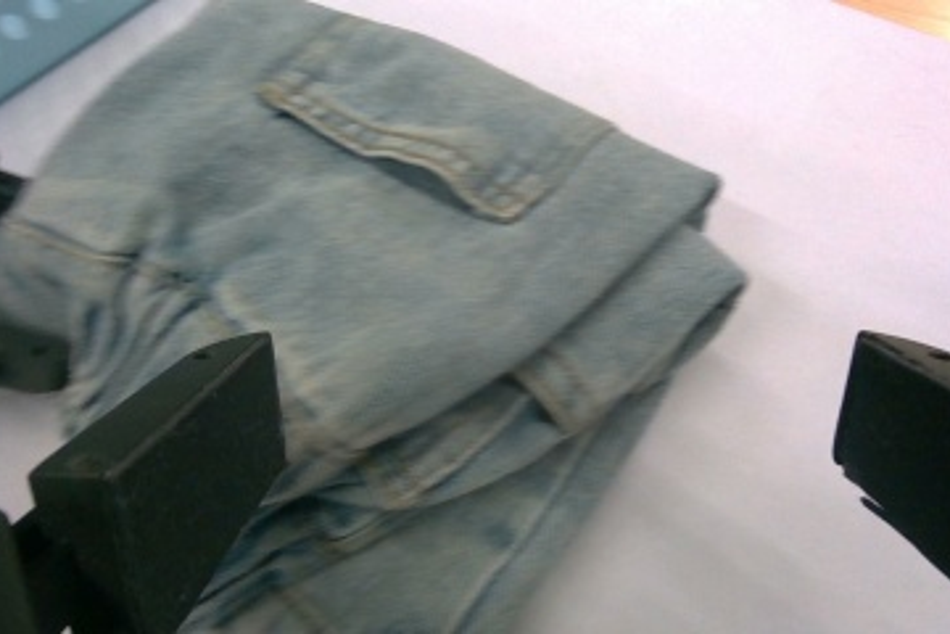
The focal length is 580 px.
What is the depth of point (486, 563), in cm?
13.0
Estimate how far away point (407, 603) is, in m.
0.13
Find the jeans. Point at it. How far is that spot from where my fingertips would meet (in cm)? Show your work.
Where the fingertips would meet: pixel (548, 349), depth ≈ 11.2 cm
Jeans: pixel (315, 186), depth ≈ 15.6 cm
Forward = object depth - fingertip depth = 15.6 - 11.2 = 4.4 cm
Right of the fingertips ≈ -6.0 cm
Down from the fingertips ≈ -4.2 cm
Distance = √(forward² + right² + down²) = √(4.4² + (-6.0)² + (-4.2)²) = 8.5 cm
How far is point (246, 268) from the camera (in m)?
0.14
